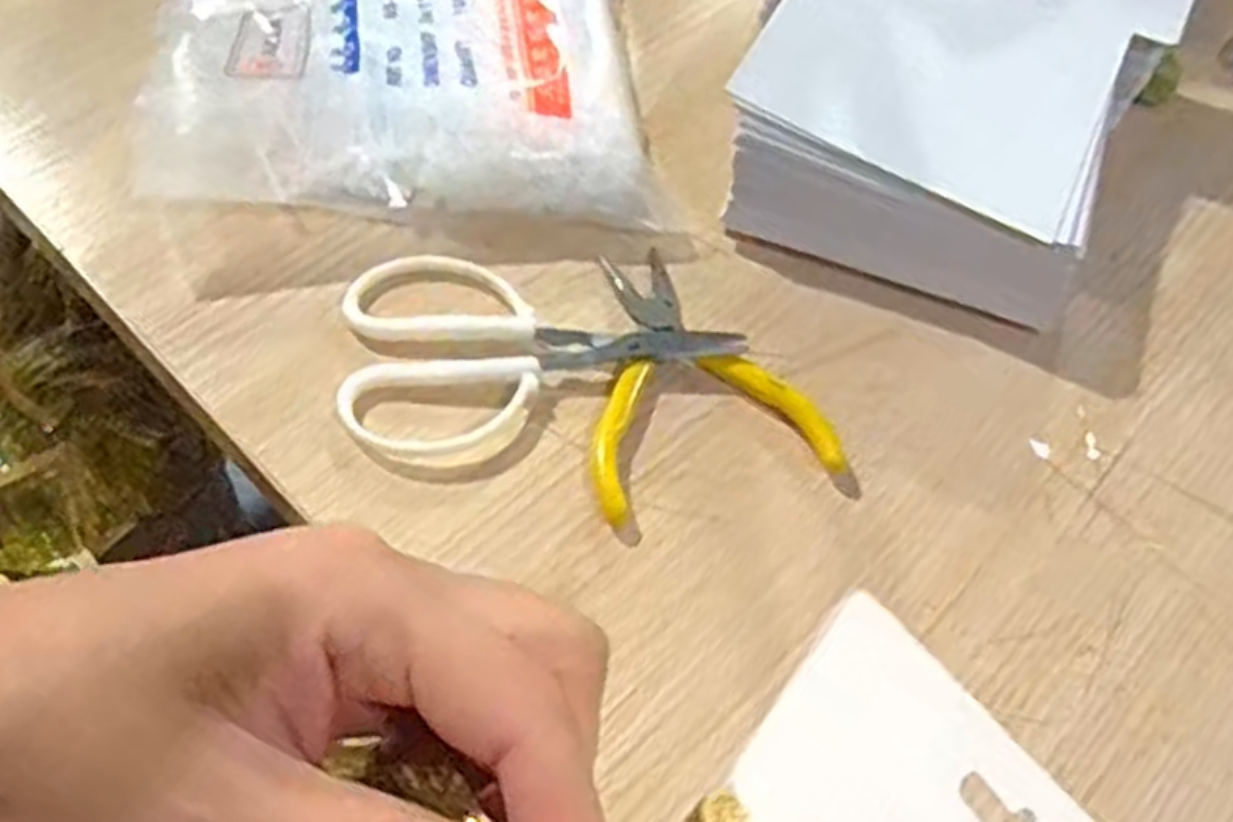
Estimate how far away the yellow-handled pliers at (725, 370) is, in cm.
39.4
